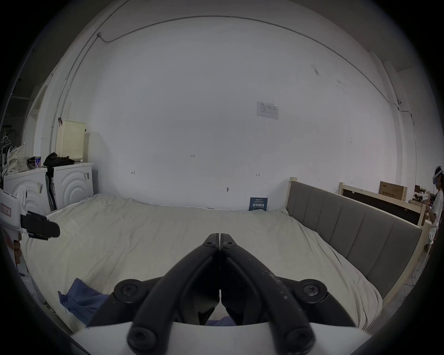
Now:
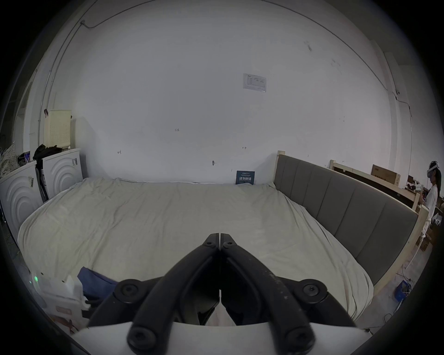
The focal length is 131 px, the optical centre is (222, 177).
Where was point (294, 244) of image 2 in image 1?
[309, 268]
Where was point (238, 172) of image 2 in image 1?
[251, 198]
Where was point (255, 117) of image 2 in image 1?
[268, 145]
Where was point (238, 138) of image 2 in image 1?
[252, 165]
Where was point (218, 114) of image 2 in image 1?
[233, 142]
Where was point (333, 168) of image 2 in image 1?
[342, 190]
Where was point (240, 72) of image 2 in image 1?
[253, 100]
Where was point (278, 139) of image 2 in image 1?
[290, 165]
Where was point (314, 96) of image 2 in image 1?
[323, 121]
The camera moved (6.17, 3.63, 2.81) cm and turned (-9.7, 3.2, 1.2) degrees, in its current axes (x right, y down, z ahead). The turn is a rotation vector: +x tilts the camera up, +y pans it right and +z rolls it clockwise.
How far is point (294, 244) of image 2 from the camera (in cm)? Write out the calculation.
Same point in image 1: (309, 268)
Lens distortion: too large to triangulate
Depth ≈ 45.4 cm
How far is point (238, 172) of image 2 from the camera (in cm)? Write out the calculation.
Same point in image 1: (251, 198)
Lens distortion: small
Corrected for the turn = (251, 198) rotated by (9.7, -3.2, -1.2) degrees = (243, 175)
Parallax in x = 243 - 238 = 5 px, too small to triangulate
Depth ≈ 122.9 cm
